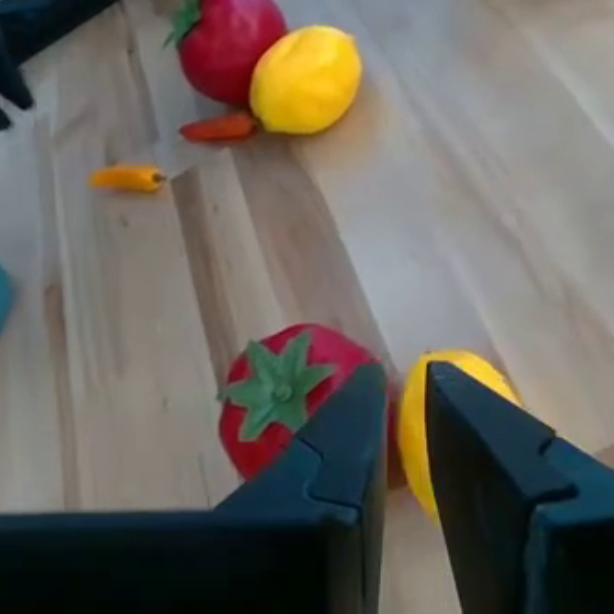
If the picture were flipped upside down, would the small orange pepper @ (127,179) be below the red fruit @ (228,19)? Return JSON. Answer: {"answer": "no"}
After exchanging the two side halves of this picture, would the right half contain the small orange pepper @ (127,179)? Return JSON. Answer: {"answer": "yes"}
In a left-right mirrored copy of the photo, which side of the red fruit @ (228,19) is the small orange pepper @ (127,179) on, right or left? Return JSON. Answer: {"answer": "right"}
